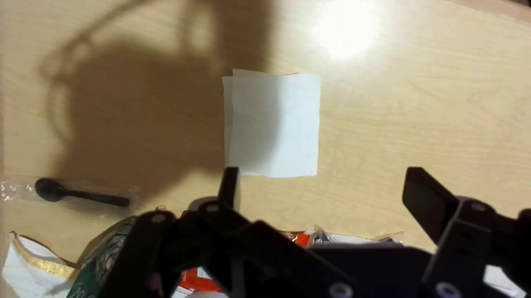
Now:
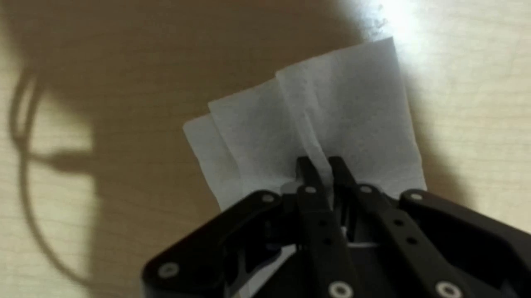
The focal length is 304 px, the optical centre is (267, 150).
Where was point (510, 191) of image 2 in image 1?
[352, 155]
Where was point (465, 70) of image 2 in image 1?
[344, 107]
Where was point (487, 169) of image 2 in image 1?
[346, 145]
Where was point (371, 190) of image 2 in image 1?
on the gripper
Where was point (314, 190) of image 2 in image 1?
on the gripper
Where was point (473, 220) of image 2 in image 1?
on the gripper
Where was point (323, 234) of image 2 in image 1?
on the gripper
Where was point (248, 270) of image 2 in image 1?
on the gripper
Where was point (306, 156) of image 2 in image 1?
moved
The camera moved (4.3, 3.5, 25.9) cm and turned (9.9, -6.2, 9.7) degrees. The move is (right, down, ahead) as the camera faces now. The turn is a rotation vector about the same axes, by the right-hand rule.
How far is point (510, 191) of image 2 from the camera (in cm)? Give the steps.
Same point in image 1: (352, 155)
Lens distortion: small
Without the rotation = (352, 155) rotated by (-9.9, 6.2, -9.7) degrees = (394, 191)
Parallax in x = 394 - 510 = -116 px
Pixels from centre = 394 - 267 = 127 px
Depth = (focal length * move right - pixels from centre * move ahead) / parallax = (304 * 4.3 - 127 * 25.9) / (-116) = (1307.2 - 3289.3) / (-116) = -1982.1 / (-116) = 17.1 cm
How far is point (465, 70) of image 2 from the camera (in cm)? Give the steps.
Same point in image 1: (344, 107)
Lens distortion: small
Without the rotation = (344, 107) rotated by (-9.9, 6.2, -9.7) degrees = (375, 144)
Parallax in x = 375 - 465 = -90 px
Pixels from centre = 375 - 267 = 108 px
Depth = (focal length * move right - pixels from centre * move ahead) / parallax = (304 * 4.3 - 108 * 25.9) / (-90) = (1307.2 - 2797.2) / (-90) = -1490 / (-90) = 16.6 cm
